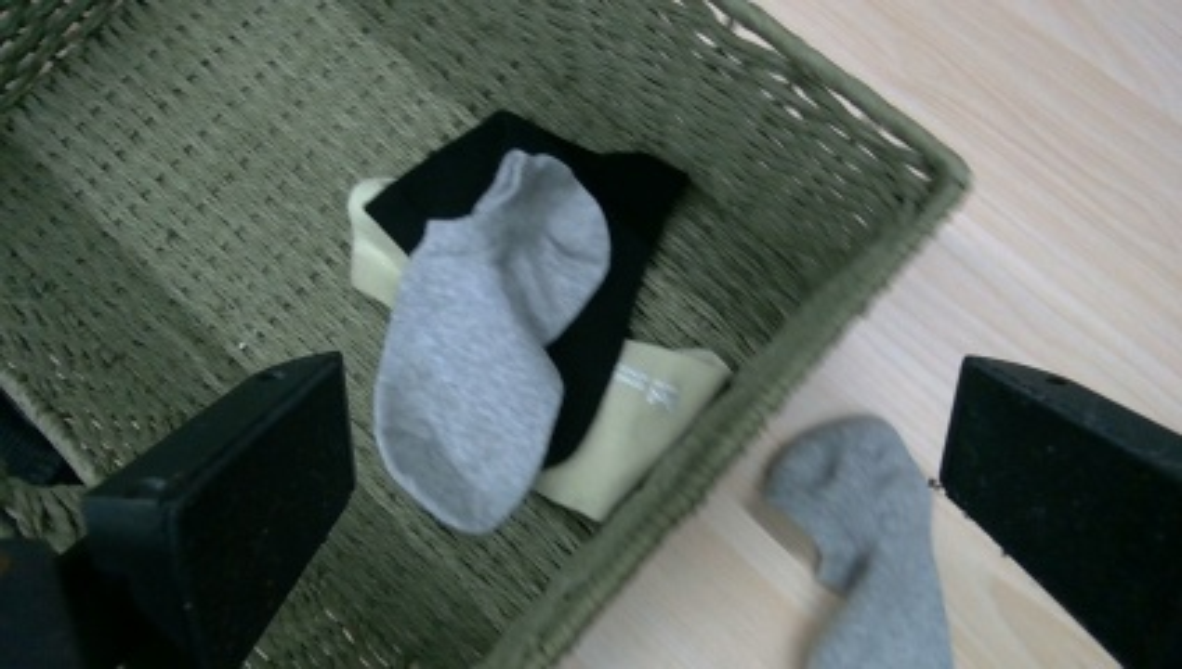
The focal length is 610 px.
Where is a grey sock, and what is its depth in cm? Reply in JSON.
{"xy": [505, 268], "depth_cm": 24.2}
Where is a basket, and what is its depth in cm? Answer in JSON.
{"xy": [199, 121], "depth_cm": 31.3}
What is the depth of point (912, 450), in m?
0.269
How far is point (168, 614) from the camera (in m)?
0.057
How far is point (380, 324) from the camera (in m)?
0.289
